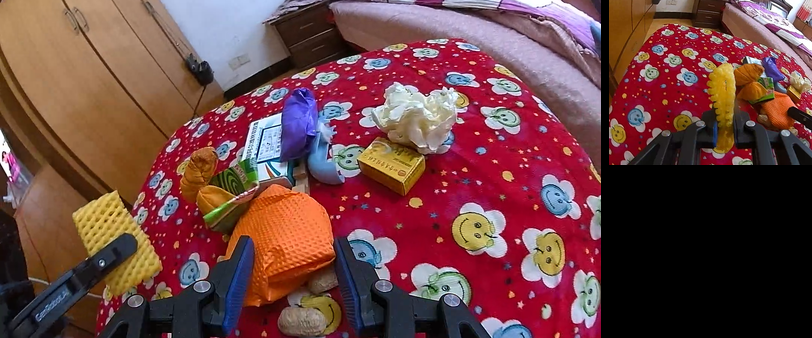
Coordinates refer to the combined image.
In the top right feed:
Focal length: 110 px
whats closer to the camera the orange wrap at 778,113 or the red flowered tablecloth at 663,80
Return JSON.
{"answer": "orange wrap"}
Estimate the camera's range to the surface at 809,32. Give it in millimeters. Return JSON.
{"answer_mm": 1961}
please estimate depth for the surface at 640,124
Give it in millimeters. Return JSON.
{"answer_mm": 130}
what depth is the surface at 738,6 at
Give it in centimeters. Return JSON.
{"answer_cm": 132.5}
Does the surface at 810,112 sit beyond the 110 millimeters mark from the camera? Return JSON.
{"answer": true}
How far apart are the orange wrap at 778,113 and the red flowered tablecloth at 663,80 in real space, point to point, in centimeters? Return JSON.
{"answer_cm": 20.5}
